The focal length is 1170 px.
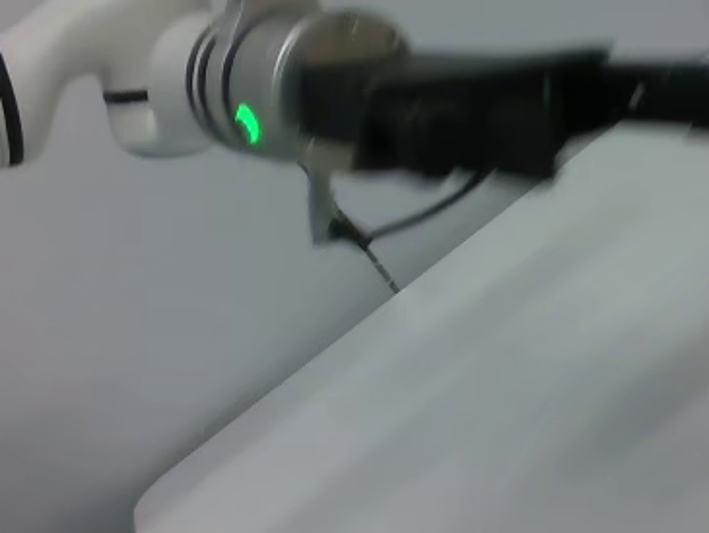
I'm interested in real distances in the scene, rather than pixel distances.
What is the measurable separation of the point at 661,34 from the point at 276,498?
470mm

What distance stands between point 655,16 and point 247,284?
37.5 centimetres

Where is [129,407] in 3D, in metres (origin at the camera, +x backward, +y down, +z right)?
(-0.848, 0.098, -0.156)

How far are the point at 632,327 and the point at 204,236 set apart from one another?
0.354 m

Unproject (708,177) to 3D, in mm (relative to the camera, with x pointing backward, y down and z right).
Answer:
(-696, -53, 214)

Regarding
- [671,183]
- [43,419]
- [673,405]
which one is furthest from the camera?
[43,419]

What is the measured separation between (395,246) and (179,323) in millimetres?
168

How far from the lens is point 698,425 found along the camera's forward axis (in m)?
0.485

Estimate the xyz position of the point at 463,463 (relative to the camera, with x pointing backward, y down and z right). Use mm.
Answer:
(-587, 98, 54)

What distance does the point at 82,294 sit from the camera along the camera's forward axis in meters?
0.827

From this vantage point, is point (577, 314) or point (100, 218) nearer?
point (577, 314)

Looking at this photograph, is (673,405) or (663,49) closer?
(673,405)

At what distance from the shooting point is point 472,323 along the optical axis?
2.409 ft

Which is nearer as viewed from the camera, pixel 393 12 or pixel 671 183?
pixel 671 183

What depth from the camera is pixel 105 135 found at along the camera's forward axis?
0.816 m

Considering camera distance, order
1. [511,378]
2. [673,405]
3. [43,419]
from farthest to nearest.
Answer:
1. [43,419]
2. [511,378]
3. [673,405]

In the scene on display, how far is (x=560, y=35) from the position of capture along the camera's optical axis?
886 mm

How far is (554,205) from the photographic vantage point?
829 mm

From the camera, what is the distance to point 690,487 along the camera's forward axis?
453mm

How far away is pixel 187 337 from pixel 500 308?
0.797 feet

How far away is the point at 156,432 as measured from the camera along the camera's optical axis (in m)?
0.856

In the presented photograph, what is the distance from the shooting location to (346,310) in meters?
0.882

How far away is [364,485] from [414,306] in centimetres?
21.4
